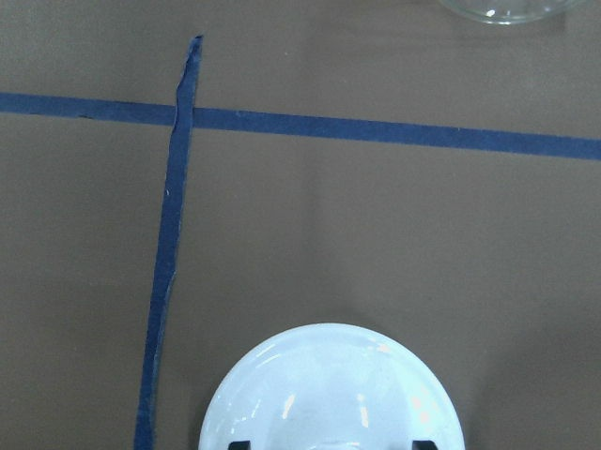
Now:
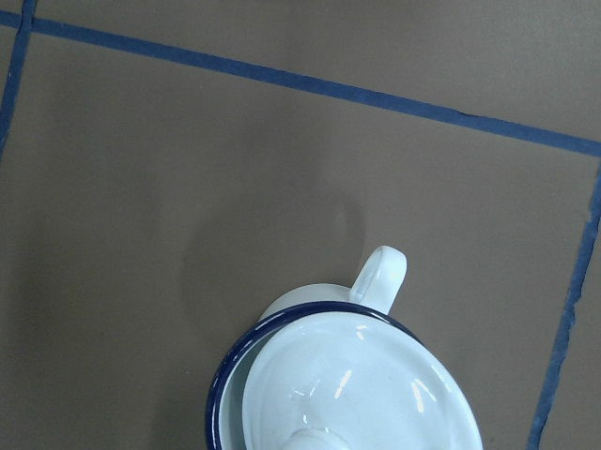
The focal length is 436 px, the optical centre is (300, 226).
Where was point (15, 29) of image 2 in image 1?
[171, 127]
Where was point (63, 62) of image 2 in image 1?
[247, 165]
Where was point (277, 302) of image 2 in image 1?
out of view
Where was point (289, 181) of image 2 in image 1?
out of view
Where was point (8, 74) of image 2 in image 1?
[167, 192]
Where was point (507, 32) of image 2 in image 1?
out of view
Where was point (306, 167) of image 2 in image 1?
out of view
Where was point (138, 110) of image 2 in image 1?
[368, 219]
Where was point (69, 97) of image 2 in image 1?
[263, 213]
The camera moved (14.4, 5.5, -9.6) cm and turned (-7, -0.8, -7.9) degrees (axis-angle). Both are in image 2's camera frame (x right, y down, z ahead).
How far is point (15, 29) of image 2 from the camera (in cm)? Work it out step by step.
In image 1: (171, 127)
Lens distortion: small
Corrected for the turn = (171, 127) rotated by (7, 0.8, 7.9) degrees = (192, 52)
Shift in x = 192 − 15 = 177 px
Pixels from centre = 192 − 300 = -108 px
Depth = (focal length × move right − pixels from centre × move ahead) / shift = (436 × 14.4 − (-108) × (-9.6)) / 177 = (6278.4 − 1036.8) / 177 = 5241.6 / 177 = 29.6 cm
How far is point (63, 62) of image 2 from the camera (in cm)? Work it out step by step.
In image 1: (247, 165)
Lens distortion: small
Corrected for the turn = (247, 165) rotated by (7, 0.8, 7.9) degrees = (265, 103)
Shift in x = 265 − 63 = 202 px
Pixels from centre = 265 − 300 = -35 px
Depth = (focal length × move right − pixels from centre × move ahead) / shift = (436 × 14.4 − (-35) × (-9.6)) / 202 = (6278.4 − 336) / 202 = 5942.4 / 202 = 29.4 cm
